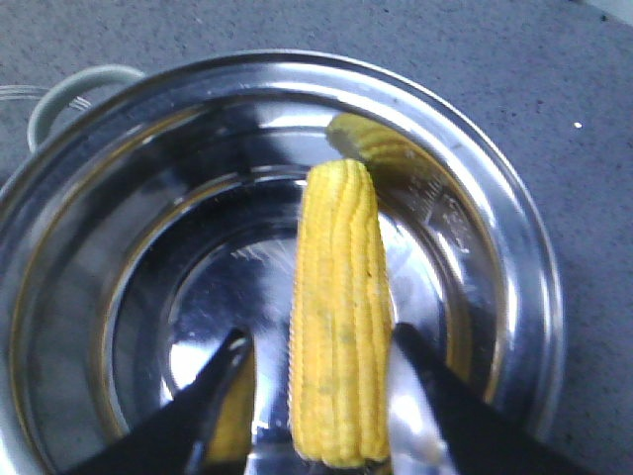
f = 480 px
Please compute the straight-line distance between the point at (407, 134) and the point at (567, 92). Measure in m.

0.229 m

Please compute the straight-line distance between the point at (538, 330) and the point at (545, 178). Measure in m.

0.204 m

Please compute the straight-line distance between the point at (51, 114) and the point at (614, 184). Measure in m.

0.354 m

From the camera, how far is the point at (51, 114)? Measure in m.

0.228 m

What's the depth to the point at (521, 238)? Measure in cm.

19.1 cm

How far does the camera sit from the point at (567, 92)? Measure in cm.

37.9 cm

